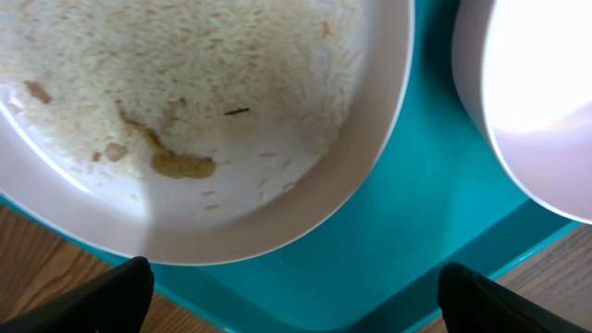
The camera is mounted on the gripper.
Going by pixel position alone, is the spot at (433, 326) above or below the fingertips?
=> In the image, the spot at (433, 326) is below the fingertips.
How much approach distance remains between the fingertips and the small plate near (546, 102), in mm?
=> The forward distance from the fingertips along the approach axis to the small plate near (546, 102) is 56 millimetres.
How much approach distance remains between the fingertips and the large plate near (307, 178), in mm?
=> The forward distance from the fingertips along the approach axis to the large plate near (307, 178) is 57 millimetres.
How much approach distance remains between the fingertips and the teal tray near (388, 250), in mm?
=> The forward distance from the fingertips along the approach axis to the teal tray near (388, 250) is 59 millimetres.
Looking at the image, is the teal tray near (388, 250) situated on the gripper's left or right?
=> The teal tray near (388, 250) is positioned to the gripper's right.
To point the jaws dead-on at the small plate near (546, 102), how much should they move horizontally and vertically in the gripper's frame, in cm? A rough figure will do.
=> The in-plane displacement from the gripper axis to the small plate near (546, 102) amounts to 11 centimetres to the right and 4 centimetres up.
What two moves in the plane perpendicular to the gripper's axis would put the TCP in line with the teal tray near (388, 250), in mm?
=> In gripper coordinates, pointing the fingers straight at the teal tray near (388, 250) calls for a shift of 52 millimetres to the right and 42 millimetres down.
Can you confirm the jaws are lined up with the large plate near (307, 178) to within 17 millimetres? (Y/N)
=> Y
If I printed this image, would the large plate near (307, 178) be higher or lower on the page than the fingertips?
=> In the image, the large plate near (307, 178) appears higher than the fingertips.
